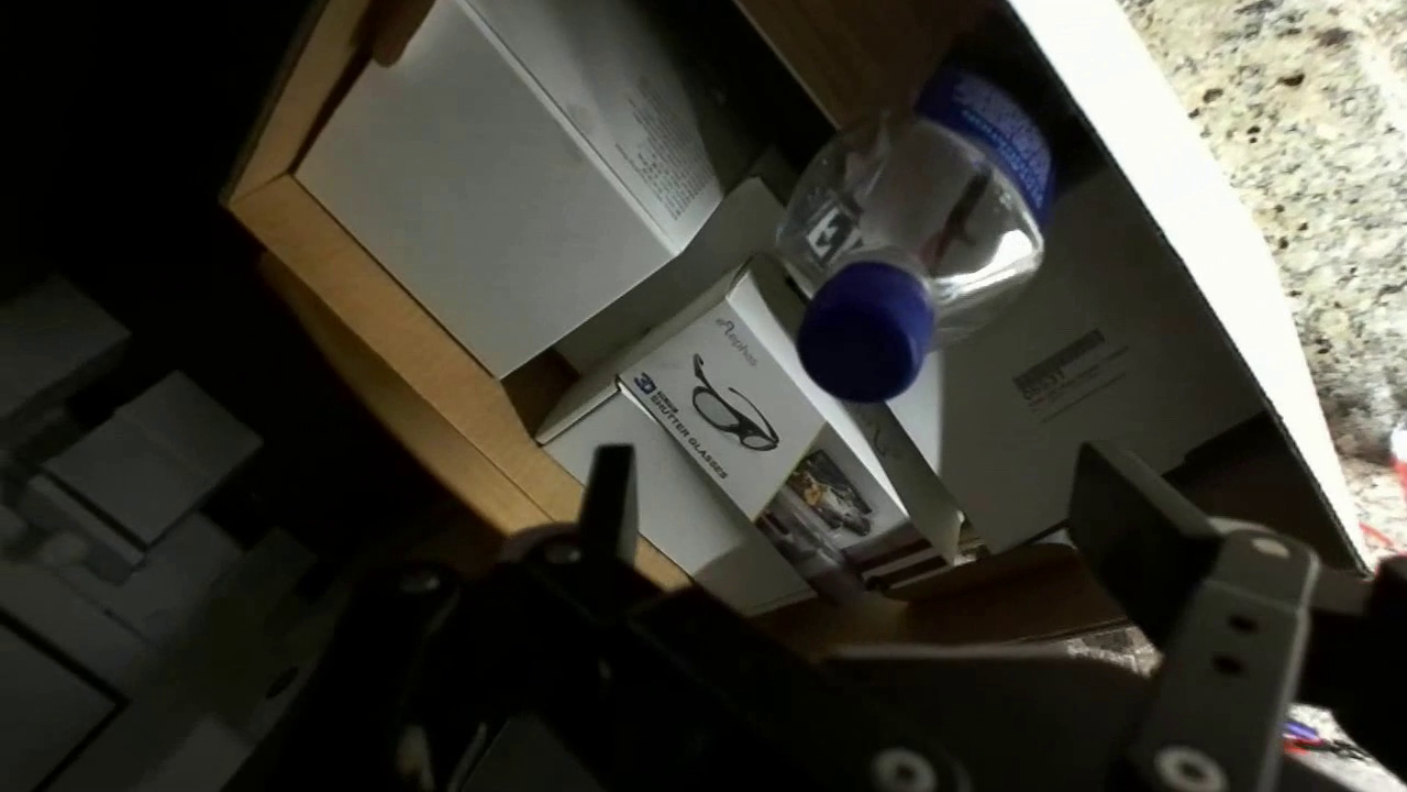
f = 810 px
For the bottle at pixel column 910, row 245, the width is 6.8 centimetres.
When the bottle at pixel column 910, row 245 and the plain white rectangular carton at pixel column 524, row 161 are compared by distance to the camera, the closer is the bottle.
